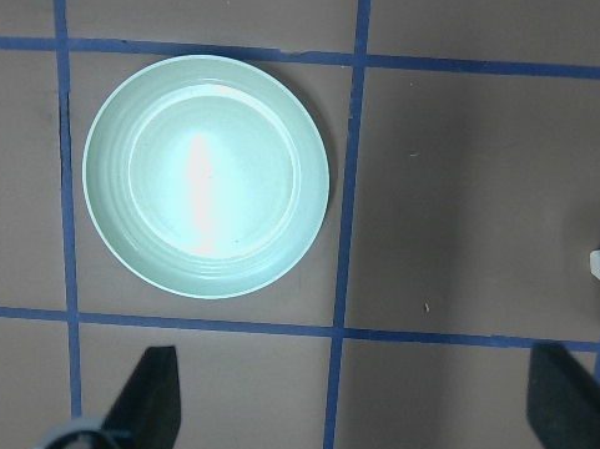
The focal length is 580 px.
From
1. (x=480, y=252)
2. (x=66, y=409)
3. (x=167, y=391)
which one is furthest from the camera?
(x=66, y=409)

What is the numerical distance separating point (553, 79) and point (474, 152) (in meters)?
0.09

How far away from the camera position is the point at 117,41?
0.47 meters

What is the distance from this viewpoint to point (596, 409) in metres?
0.11

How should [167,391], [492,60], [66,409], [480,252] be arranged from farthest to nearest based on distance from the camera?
[66,409]
[480,252]
[492,60]
[167,391]

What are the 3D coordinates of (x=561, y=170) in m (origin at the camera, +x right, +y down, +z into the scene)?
(0.220, -0.046, 0.484)

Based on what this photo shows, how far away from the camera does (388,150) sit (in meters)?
0.49

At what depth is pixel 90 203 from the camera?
0.48 m

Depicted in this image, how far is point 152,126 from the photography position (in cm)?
48.4

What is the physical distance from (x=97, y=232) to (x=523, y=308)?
0.38 meters

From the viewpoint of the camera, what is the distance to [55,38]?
1.564 ft

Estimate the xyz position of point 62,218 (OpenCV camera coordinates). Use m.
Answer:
(-0.206, -0.005, 0.506)

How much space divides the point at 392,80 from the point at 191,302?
0.26 m

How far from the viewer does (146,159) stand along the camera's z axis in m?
0.49

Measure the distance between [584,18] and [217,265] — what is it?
1.196 feet

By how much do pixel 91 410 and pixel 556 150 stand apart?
0.48 metres

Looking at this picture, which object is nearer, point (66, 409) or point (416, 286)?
point (416, 286)

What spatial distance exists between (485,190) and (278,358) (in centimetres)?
23.5

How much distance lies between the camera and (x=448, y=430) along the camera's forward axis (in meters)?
0.53

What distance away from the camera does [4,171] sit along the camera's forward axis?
499mm

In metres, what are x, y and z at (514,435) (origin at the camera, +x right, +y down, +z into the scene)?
(0.198, 0.195, 0.533)

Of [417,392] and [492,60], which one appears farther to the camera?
[417,392]
